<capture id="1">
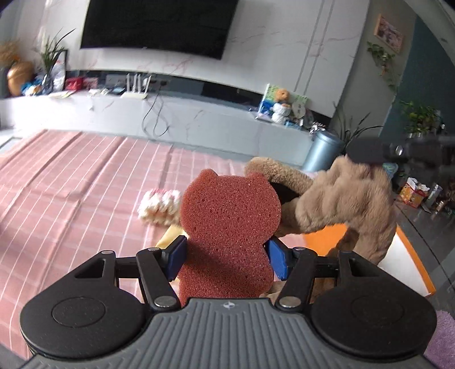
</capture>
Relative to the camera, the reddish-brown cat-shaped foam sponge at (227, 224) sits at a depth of 130mm.
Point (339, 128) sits 1868mm from the camera.
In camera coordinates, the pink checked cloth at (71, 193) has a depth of 357mm.
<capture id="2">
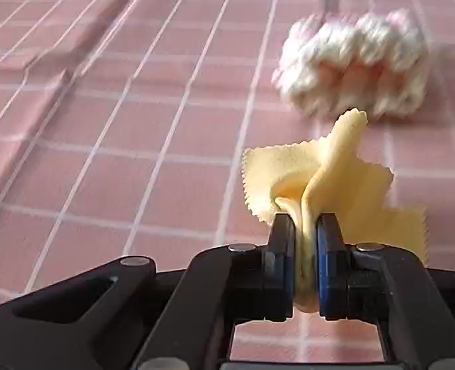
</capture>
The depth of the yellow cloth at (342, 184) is 151mm.
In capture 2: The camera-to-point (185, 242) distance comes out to 212mm.
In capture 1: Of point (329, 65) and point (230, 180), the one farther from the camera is point (329, 65).
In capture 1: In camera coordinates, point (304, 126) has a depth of 1728mm.
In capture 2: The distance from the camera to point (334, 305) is 109mm.
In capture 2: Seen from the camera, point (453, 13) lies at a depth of 340mm.
